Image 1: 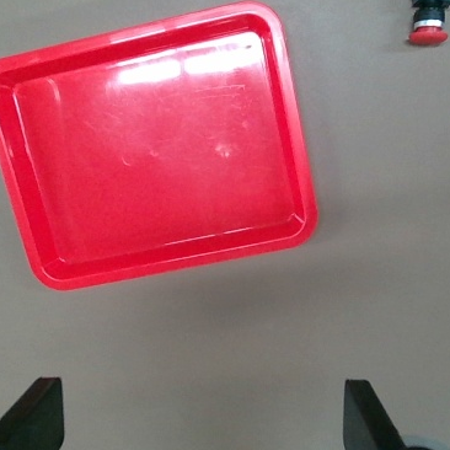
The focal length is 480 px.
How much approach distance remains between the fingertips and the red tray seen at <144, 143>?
384 mm.
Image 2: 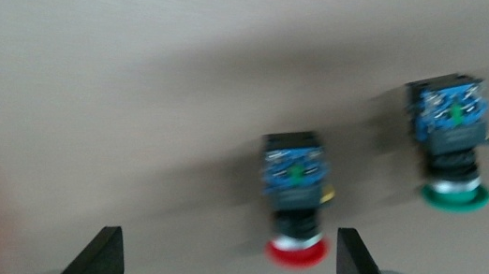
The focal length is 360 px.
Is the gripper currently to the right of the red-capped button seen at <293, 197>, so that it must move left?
No.
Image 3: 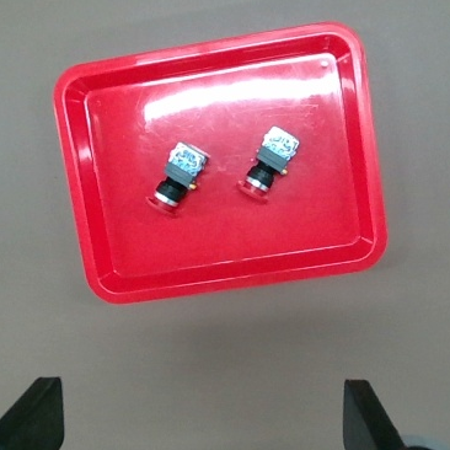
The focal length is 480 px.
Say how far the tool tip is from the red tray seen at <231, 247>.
381 mm.
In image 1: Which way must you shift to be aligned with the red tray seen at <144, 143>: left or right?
Left.
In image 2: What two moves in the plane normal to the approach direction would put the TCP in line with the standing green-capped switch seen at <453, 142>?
122 mm right, then 34 mm up.
